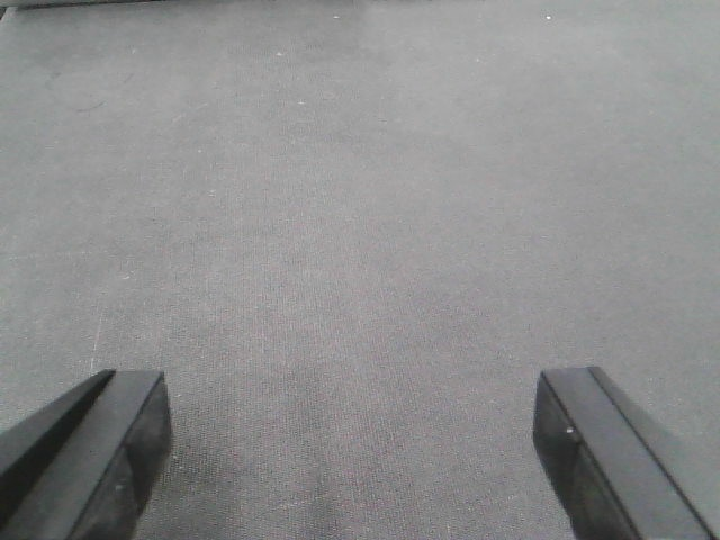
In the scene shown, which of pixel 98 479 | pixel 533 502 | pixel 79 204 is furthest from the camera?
pixel 79 204

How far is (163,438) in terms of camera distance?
114 millimetres

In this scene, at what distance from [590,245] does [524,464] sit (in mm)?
232

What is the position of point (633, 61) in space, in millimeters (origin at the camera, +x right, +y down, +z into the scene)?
(385, -249, 754)

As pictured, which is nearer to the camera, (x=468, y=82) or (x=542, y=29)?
(x=468, y=82)

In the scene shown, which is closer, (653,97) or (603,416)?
(603,416)

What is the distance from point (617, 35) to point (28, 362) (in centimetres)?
83.0

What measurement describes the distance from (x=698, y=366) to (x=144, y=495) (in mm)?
456

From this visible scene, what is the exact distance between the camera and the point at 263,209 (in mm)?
555

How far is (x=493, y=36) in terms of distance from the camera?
31.46 inches

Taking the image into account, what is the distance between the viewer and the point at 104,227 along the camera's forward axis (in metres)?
0.538

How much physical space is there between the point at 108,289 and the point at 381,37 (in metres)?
0.523

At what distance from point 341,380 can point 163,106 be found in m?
0.431

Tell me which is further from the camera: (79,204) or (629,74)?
(629,74)

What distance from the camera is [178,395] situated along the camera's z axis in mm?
416

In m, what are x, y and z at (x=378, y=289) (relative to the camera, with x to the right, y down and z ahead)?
(0.027, 0.038, 0.486)

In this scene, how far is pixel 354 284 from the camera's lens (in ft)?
1.612

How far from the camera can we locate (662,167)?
0.603 m

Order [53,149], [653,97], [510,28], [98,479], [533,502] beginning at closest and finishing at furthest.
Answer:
1. [98,479]
2. [533,502]
3. [53,149]
4. [653,97]
5. [510,28]

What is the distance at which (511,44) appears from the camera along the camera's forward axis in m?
0.785

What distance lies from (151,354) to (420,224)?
0.888ft

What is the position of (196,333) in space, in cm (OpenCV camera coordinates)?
(-12.4, 7.1, 45.3)

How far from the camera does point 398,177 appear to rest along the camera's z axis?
1.940 feet
